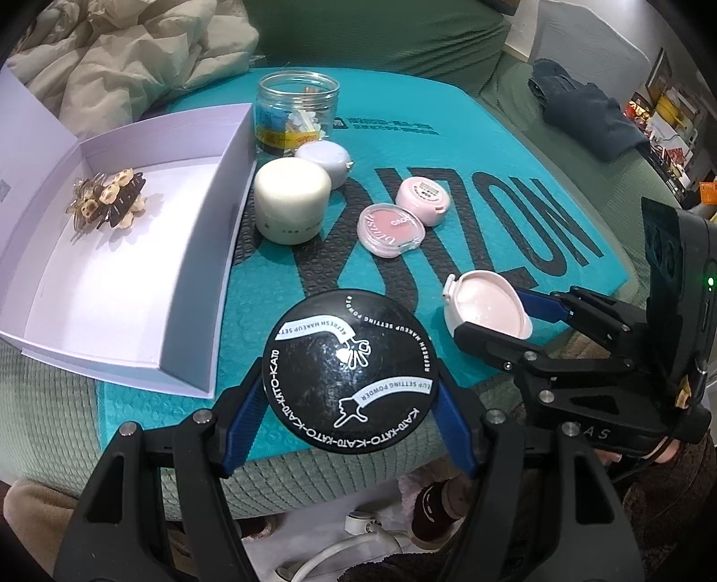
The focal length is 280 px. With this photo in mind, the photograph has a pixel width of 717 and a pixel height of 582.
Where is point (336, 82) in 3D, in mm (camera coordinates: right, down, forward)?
(-13, -191, 206)

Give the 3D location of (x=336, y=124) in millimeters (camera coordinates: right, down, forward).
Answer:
(-17, -204, 304)

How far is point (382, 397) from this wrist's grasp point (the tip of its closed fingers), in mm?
44

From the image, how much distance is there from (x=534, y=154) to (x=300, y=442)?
686 millimetres

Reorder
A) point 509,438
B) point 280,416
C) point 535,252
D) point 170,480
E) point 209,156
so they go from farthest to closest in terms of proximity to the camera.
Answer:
point 535,252
point 209,156
point 170,480
point 280,416
point 509,438

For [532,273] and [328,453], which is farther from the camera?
[532,273]

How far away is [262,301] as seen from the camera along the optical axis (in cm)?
16.6

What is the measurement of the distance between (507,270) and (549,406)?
0.568 ft

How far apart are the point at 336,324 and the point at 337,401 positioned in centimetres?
2.9

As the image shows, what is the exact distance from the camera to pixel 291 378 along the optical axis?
89 mm

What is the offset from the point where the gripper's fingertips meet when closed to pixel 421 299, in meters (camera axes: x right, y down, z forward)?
(0.050, -0.026, 0.060)

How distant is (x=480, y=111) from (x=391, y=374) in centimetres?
60.2

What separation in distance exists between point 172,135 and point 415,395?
11.17 inches

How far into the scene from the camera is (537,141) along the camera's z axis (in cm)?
53.5

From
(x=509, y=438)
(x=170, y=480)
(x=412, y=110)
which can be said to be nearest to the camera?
(x=509, y=438)

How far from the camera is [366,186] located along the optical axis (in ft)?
0.809

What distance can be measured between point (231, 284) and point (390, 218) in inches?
5.15

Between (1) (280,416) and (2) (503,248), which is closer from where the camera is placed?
(1) (280,416)

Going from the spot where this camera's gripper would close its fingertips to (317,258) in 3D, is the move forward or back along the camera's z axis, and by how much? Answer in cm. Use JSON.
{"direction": "forward", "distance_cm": 6.3}

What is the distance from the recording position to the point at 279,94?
0.179m

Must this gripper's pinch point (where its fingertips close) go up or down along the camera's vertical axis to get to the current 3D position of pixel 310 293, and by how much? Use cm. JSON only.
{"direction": "up", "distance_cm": 3.1}

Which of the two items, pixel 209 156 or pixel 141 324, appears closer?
pixel 141 324

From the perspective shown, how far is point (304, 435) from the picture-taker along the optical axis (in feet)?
0.258

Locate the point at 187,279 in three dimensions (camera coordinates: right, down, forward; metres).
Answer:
(-0.072, -0.003, 0.107)

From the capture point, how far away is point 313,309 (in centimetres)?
10.4

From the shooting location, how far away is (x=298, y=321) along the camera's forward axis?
101mm

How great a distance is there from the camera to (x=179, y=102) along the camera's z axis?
30.3cm
